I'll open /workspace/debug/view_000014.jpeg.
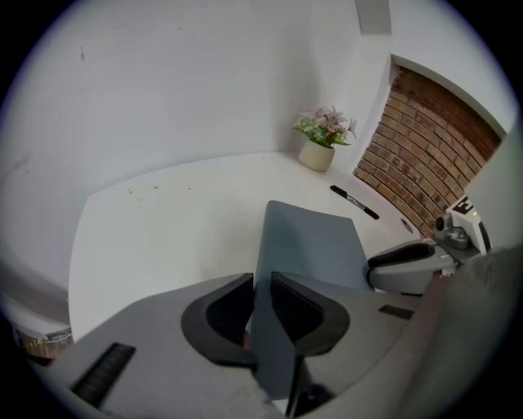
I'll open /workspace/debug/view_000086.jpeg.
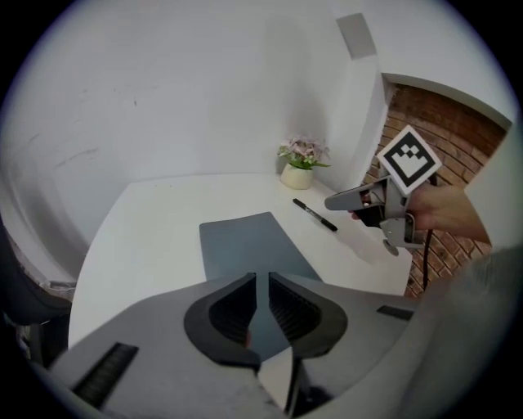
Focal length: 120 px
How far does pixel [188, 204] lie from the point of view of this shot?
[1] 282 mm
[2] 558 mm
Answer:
1
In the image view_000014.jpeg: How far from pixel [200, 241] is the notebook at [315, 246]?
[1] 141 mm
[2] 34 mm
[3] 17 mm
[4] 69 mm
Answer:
1
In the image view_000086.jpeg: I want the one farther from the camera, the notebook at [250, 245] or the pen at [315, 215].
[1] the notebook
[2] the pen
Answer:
2
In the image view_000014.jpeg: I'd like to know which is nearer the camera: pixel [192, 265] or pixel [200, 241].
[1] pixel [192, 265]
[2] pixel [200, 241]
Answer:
1
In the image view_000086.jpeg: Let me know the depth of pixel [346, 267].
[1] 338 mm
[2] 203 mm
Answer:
2
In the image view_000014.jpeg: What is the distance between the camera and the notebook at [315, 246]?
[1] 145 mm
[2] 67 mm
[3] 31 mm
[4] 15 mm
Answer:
1
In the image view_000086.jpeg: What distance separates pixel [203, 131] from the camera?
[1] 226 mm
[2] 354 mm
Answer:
2
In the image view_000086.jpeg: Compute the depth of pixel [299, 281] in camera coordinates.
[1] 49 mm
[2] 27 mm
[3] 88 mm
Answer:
3
